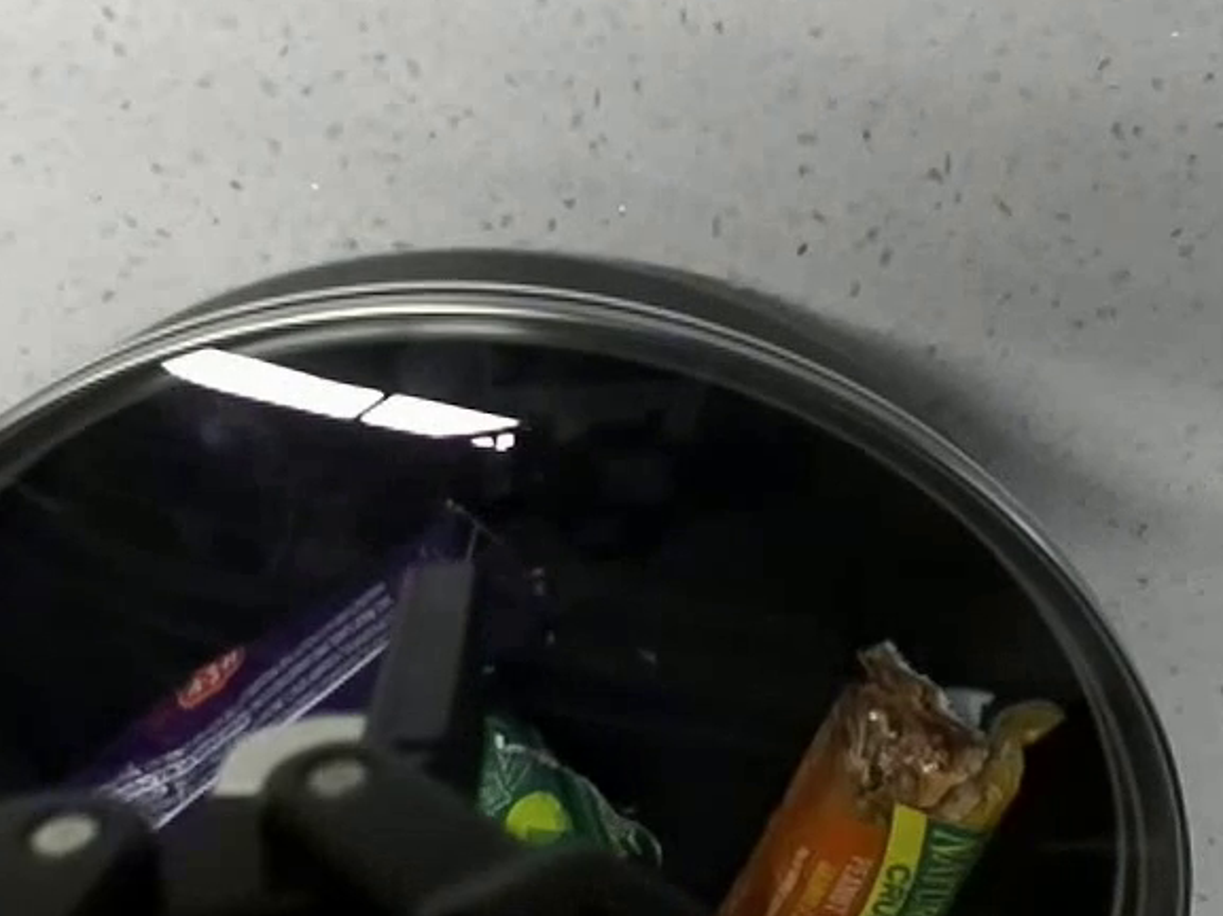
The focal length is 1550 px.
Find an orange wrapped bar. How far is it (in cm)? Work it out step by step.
Location: (861, 842)
Opposite edges: (800, 767), (972, 864)
Span in the image = √((972 − 800)² + (864 − 767)²) = 197 px
True span ≈ 4.1 cm
Distance from the camera = focal length × true span / span in the image = 1550 × 4.1 / 197 = 32.3 cm
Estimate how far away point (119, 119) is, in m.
0.30
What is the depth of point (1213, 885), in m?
0.38
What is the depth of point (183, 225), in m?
0.31
